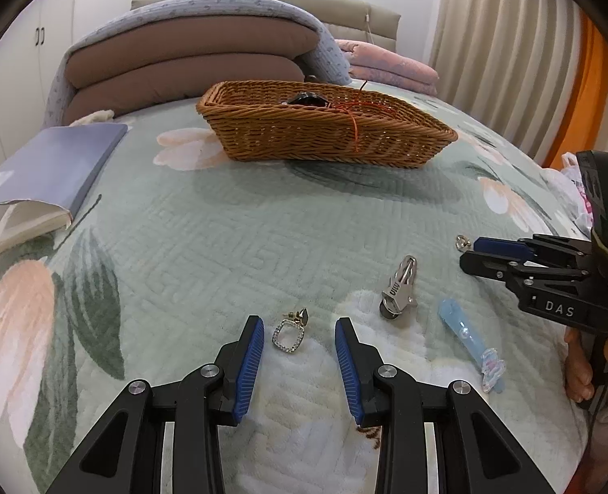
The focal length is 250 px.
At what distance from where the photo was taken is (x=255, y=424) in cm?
8.8

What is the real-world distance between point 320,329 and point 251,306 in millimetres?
40

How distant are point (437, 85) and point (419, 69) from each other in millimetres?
903

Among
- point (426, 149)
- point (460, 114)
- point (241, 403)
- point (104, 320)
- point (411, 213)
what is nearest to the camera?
point (241, 403)

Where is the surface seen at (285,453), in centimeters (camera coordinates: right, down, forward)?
(-0.8, 8.8, 8.0)

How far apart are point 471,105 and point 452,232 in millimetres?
2008

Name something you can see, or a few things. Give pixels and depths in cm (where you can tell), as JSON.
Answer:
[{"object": "silver hair clip", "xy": [400, 292], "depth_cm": 13.8}, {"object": "blue book", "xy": [52, 172]}, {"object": "woven wicker basket", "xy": [323, 139], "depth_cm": 22.4}, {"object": "sparkly square-hoop earring", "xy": [289, 333]}, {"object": "blue blanket", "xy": [193, 58], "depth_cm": 40.6}, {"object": "light blue hair clip", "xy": [469, 340], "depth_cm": 11.9}]

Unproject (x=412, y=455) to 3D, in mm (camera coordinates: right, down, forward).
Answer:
(25, 47, 38)

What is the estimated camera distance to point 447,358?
12.0 cm

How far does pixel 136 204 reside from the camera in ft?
0.594

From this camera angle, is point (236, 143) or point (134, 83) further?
point (134, 83)

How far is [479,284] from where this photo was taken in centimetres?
16.1

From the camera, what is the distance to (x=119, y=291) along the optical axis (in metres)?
0.122

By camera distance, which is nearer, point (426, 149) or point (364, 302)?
point (364, 302)

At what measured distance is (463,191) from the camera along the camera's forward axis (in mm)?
267

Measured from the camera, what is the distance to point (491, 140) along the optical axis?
0.646m

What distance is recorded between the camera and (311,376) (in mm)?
107
